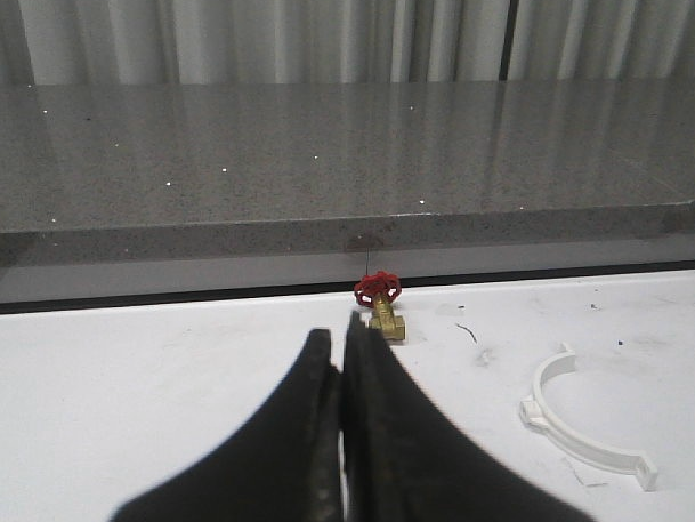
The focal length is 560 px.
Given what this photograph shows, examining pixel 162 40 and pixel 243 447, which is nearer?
pixel 243 447

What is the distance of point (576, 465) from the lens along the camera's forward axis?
17.26 inches

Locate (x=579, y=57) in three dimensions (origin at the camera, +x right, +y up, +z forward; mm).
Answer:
(502, 440, 1207)

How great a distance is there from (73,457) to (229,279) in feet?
0.778

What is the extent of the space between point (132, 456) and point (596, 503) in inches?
13.62

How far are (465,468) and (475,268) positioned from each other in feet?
1.976

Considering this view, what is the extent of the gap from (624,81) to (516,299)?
801mm

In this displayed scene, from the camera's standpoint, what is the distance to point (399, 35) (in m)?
1.112

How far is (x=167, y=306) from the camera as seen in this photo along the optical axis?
0.616 meters

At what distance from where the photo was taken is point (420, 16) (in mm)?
1127

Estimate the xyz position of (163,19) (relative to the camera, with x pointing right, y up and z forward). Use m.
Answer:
(-0.356, 0.467, 1.078)

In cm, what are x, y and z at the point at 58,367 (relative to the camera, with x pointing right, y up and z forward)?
(-26.9, -9.8, 52.9)

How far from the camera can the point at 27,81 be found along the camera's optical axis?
1105 millimetres

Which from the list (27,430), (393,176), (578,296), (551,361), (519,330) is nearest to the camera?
(27,430)

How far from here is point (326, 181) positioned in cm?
68.5

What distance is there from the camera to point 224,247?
59.8cm

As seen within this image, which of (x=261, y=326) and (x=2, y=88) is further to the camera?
(x=2, y=88)

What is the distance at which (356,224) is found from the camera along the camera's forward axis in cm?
60.1

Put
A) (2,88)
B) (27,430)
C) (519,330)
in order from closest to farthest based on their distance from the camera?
1. (27,430)
2. (519,330)
3. (2,88)

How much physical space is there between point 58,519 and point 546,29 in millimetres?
1189

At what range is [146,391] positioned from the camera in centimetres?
50.3

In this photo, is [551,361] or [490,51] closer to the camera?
[551,361]

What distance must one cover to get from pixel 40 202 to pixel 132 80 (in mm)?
572
